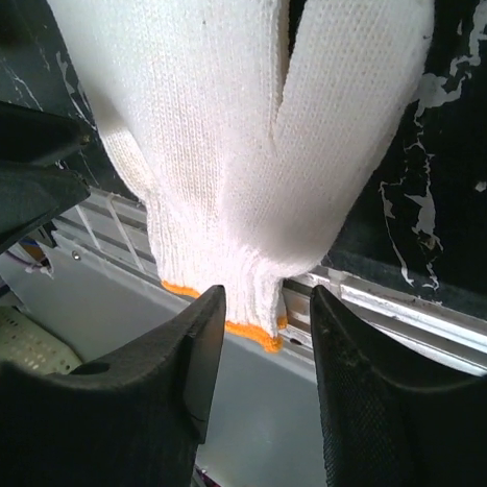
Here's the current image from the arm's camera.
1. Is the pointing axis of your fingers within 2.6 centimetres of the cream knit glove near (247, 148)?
nope
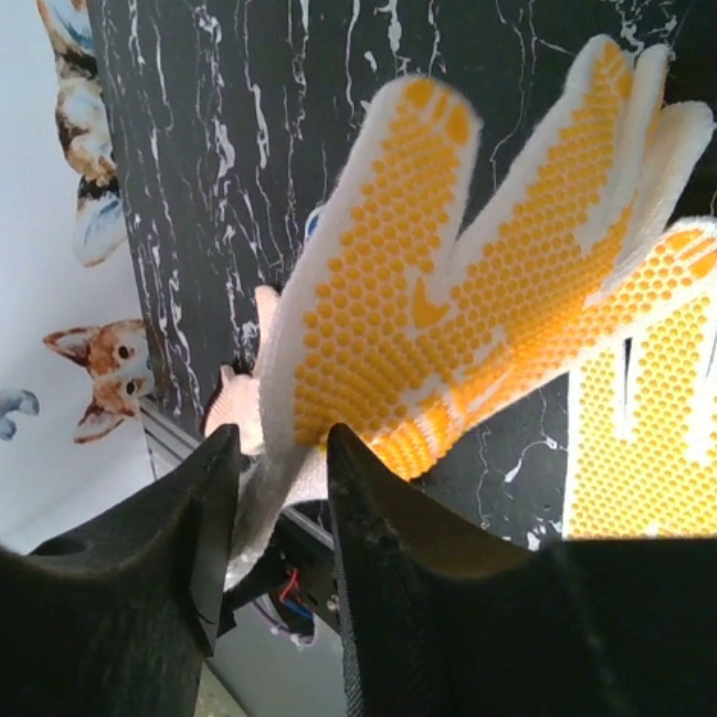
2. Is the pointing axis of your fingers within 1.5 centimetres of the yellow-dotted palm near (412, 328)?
nope
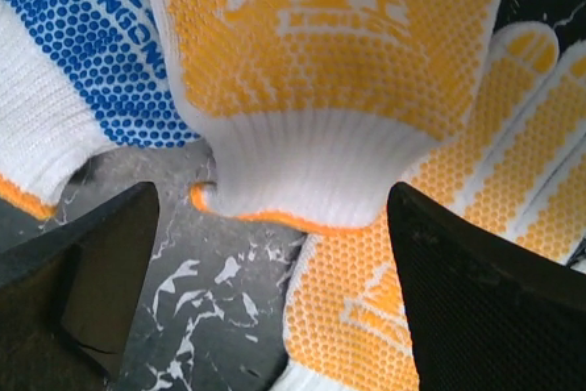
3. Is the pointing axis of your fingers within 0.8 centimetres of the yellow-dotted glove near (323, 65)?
nope
